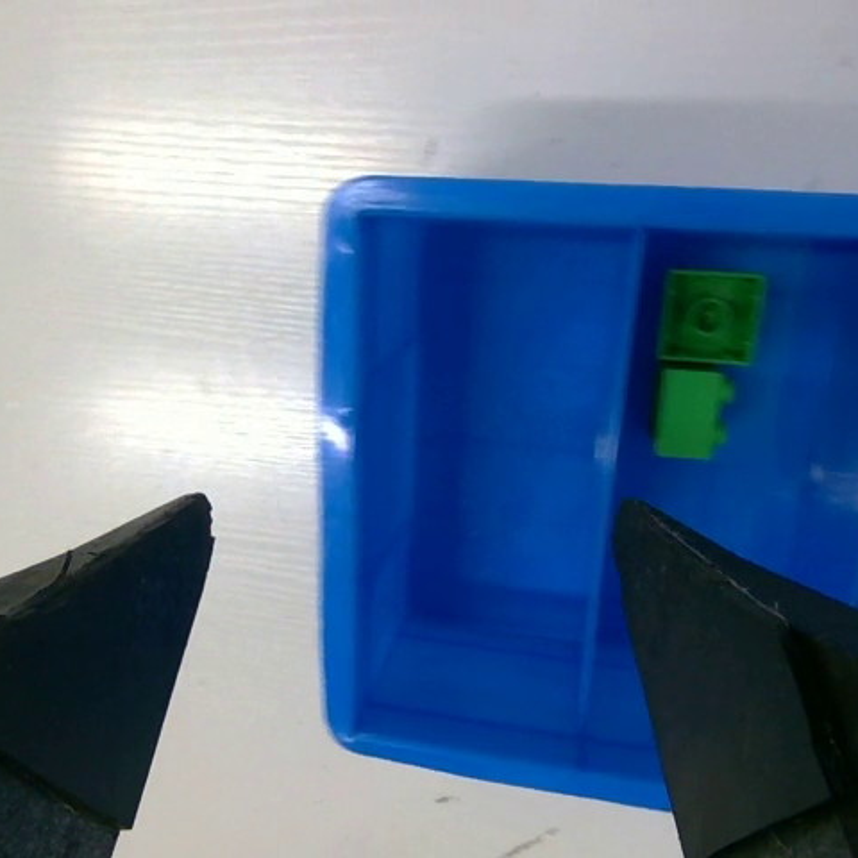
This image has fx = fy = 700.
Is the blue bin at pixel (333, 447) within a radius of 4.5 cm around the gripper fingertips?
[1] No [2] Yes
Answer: [1] No
